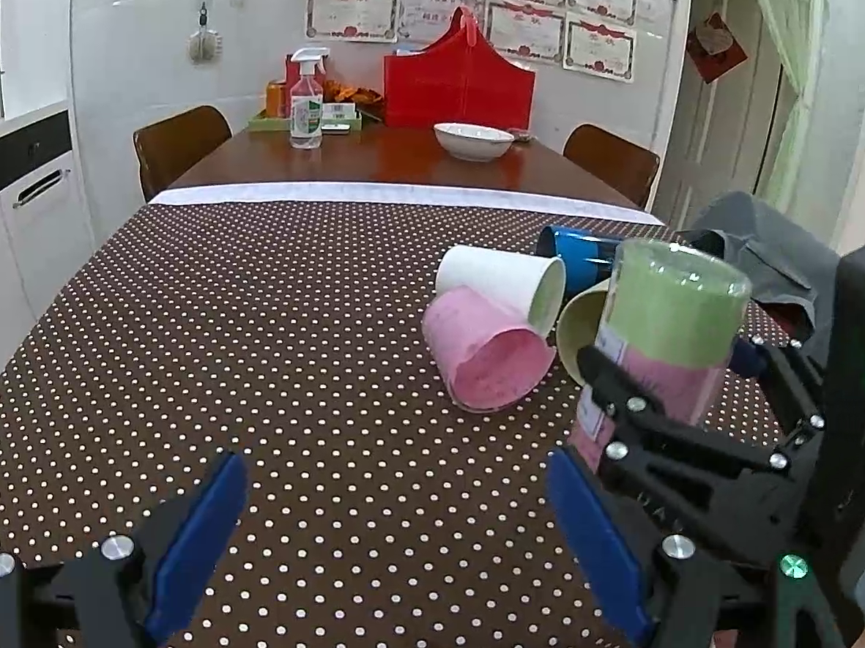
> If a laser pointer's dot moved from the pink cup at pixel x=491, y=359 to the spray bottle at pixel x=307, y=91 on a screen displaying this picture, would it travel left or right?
Left
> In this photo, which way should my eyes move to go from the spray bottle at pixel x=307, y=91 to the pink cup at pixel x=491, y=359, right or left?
Right
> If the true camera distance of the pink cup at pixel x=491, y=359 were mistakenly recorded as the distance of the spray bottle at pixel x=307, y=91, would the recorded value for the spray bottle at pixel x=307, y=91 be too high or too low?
Too low
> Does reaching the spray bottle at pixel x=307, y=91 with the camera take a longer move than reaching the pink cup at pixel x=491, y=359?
Yes
